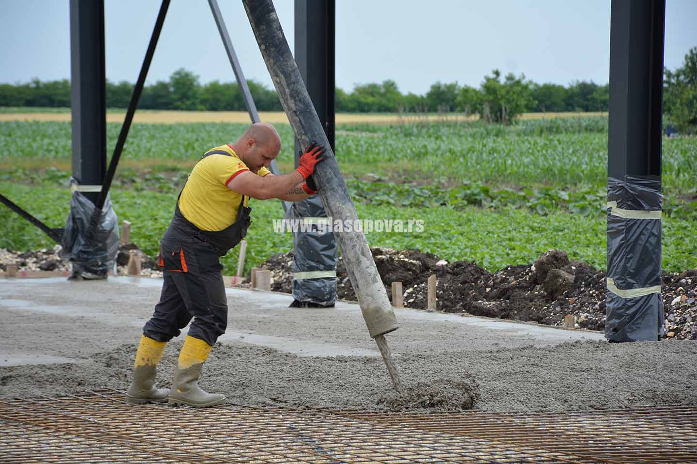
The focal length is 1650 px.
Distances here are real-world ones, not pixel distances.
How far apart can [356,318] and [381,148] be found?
39.8m

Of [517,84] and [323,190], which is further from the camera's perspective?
[517,84]

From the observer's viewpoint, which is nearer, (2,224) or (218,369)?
(218,369)

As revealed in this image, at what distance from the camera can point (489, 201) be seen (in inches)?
1372

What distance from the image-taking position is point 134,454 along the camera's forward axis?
7.98 metres

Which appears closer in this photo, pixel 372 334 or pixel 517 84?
pixel 372 334

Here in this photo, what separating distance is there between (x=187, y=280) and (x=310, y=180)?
3.25 ft

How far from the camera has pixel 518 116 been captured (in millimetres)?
62937

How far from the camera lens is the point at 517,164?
1660 inches

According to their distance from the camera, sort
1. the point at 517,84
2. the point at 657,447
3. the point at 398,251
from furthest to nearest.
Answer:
1. the point at 517,84
2. the point at 398,251
3. the point at 657,447

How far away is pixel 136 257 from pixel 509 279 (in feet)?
23.4

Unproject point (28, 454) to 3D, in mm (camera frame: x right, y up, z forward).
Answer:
(-1557, -1082, 8047)

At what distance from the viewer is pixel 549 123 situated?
178 feet

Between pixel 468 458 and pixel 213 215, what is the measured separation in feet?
8.69

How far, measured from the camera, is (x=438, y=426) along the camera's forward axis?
29.6 feet

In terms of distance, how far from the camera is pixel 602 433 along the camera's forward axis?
28.9 ft

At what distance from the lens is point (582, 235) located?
83.6 ft

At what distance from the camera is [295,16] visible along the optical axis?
18.3 m

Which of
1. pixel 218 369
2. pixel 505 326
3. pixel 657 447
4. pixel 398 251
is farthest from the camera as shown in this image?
pixel 398 251

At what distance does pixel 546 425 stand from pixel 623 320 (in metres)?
4.68

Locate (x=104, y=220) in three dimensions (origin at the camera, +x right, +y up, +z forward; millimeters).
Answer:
(-3333, 155, 22578)

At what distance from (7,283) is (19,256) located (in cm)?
544

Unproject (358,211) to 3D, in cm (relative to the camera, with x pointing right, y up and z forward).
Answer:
(20, 41, 3319)
